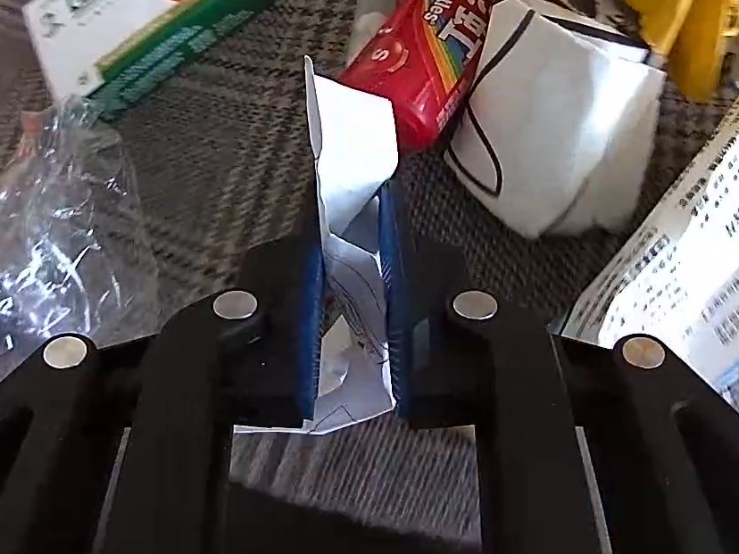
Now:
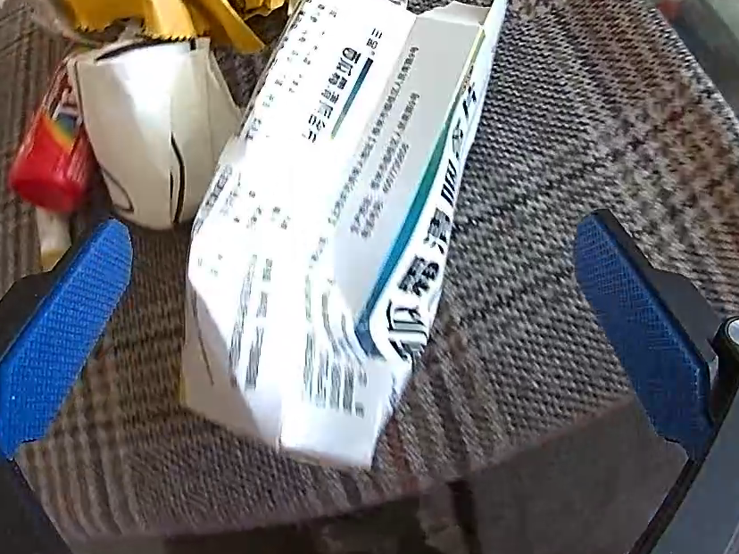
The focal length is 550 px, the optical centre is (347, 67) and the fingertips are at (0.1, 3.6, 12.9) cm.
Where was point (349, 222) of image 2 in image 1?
[718, 323]
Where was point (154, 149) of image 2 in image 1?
[575, 160]
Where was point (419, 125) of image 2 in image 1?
out of view
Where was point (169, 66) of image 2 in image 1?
[634, 79]
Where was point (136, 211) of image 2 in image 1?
[499, 199]
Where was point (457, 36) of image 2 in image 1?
out of view
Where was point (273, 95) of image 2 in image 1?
[723, 177]
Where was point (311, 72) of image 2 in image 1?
out of view
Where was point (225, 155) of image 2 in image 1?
[663, 219]
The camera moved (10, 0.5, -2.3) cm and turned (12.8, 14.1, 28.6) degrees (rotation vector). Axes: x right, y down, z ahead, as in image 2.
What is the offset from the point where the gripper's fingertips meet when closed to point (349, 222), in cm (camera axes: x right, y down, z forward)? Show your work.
Same point in image 1: (718, 323)
Lens distortion: too large to triangulate
Depth by eye ~ 14.0 cm
Right of the camera ~ 0.1 cm
Down from the camera ~ 4.1 cm
From the fingertips = (right, down, depth) - fingertips = (0.1, 4.1, 14.0) - (0.1, 3.6, 12.9) = (0.0, 0.5, 1.1) cm
Between the fingers? maybe
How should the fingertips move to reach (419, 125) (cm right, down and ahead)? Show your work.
Same point in image 1: out of view, so can't triangulate
Depth by eye ~ 15.1 cm
Right of the camera = (x - centre x) * depth / focal length = (419 - 347) * 15.1 / 550 = 2.0 cm
Down from the camera = (y - centre y) * depth / focal length = (125 - 67) * 15.1 / 550 = 1.6 cm
From the fingertips = (right, down, depth) - fingertips = (2.0, 1.6, 15.1) - (0.1, 3.6, 12.9) = (1.9, -2.0, 2.2) cm
Between the fingers? no
